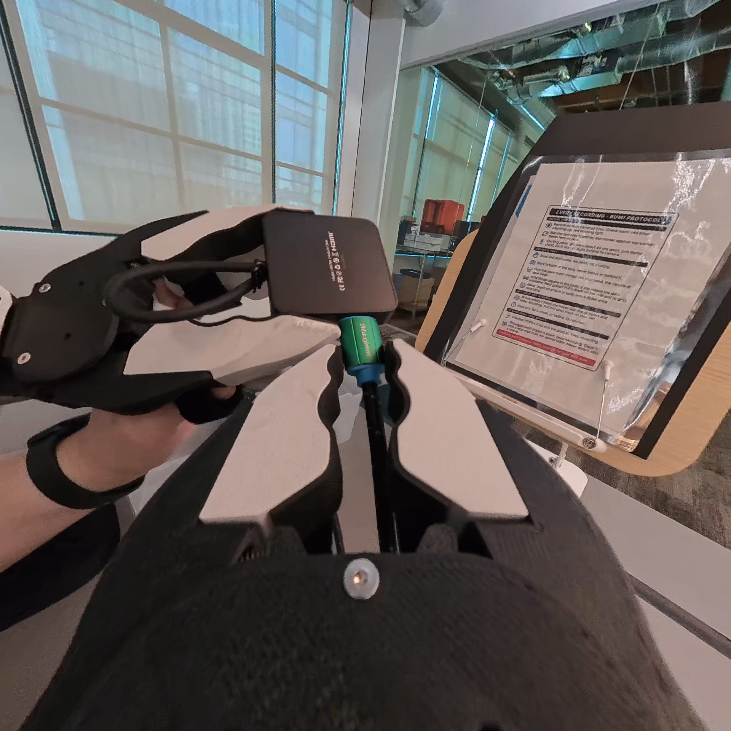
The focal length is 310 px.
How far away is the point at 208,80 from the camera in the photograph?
225.2cm

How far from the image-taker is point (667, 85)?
12.299ft

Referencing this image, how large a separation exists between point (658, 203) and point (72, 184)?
9.522ft

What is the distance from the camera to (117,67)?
6.313ft

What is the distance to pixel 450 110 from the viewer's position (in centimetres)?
400.9

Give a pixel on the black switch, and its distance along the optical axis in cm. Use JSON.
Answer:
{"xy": [328, 265], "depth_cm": 14.7}

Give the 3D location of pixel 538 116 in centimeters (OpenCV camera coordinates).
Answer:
(241.0, -346.5, 427.1)

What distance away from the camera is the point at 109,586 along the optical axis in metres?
0.05

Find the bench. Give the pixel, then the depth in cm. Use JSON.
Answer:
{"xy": [652, 554], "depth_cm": 37.9}

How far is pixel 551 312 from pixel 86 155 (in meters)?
2.87

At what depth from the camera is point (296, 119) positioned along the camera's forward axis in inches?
109.34

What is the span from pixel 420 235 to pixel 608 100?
3145mm

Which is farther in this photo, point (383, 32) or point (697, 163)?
point (383, 32)

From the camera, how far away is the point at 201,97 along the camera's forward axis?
2.26 metres

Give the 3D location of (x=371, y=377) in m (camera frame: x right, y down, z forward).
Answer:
(0.002, 0.005, 0.132)

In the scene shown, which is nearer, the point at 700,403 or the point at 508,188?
the point at 700,403

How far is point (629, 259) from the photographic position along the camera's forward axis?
0.34 meters

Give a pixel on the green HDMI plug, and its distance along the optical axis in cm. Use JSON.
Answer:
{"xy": [359, 342], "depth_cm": 13.6}

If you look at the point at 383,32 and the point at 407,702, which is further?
the point at 383,32

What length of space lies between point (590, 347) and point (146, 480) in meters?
0.51
